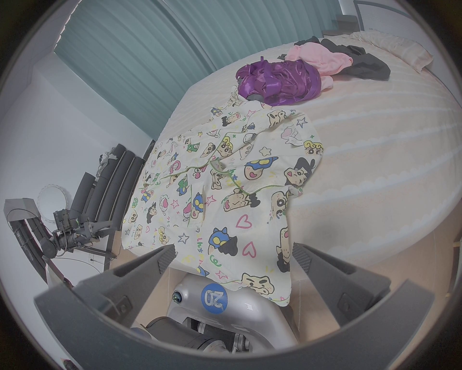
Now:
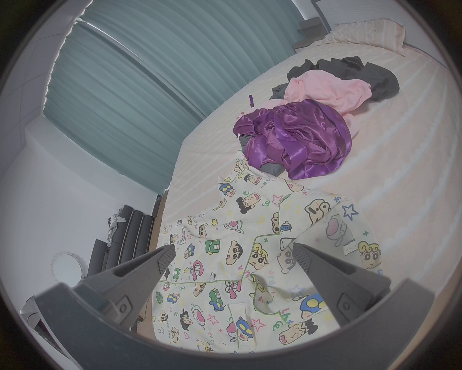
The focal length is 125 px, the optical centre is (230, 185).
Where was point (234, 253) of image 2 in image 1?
[208, 150]
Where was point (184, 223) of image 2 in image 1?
[174, 140]
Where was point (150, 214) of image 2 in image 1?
[141, 157]
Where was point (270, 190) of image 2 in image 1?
[247, 107]
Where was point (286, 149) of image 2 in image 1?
[266, 82]
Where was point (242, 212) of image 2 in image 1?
[223, 125]
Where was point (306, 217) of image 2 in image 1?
[267, 120]
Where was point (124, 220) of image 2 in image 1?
[115, 158]
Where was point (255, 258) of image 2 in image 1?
[222, 148]
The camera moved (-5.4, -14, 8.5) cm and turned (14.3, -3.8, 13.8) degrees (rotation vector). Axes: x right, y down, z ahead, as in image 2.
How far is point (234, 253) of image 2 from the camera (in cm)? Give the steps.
Same point in image 1: (208, 150)
Lens distortion: too large to triangulate
Estimated depth: about 24.2 cm
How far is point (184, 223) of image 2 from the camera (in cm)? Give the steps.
Same point in image 1: (174, 140)
Lens distortion: too large to triangulate
Estimated depth: about 41.6 cm
